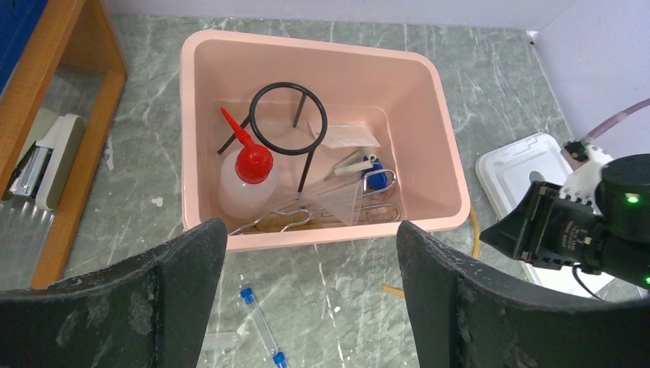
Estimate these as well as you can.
**Question:** How much farther forward along the tool axis is the pink bin located at (375, 86) than the fingertips?
A. 0.299 m B. 0.513 m
**Answer:** A

**Question:** How far is the red-capped squeeze bottle located at (249, 172) displaced sideways from the gripper fingers?
A. left by 0.063 m B. right by 0.063 m
**Answer:** A

**Question:** Would lining up on the pink bin located at (375, 86) mean heading right?
A. Yes B. No
**Answer:** A

**Question:** Still short of the red-capped squeeze bottle located at (249, 172) after the jaws advance 0.2 m straight ahead?
A. No B. Yes
**Answer:** A

